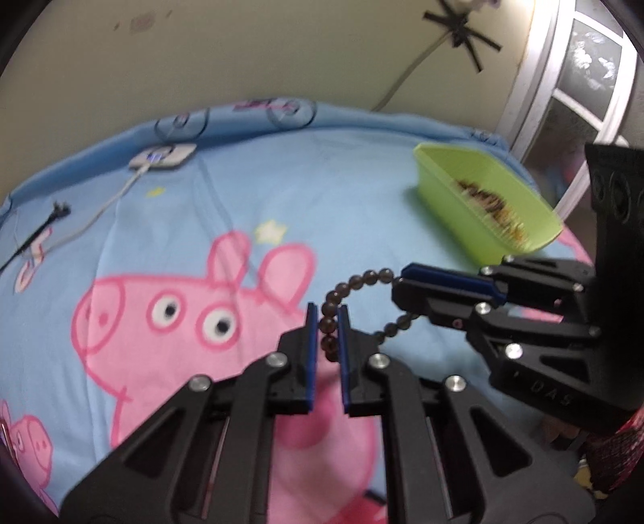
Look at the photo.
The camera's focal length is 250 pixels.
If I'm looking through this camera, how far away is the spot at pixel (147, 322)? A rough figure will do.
It's roughly 14 cm from the lens.
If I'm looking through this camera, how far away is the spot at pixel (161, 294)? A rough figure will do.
It's roughly 15 cm from the lens.
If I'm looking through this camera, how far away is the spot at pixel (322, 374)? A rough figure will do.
It's roughly 14 cm from the lens.
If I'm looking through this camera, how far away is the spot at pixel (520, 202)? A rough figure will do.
It's roughly 26 cm from the lens.
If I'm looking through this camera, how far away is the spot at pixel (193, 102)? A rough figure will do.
It's roughly 26 cm from the lens.
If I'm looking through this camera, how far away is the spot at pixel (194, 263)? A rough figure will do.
It's roughly 18 cm from the lens.
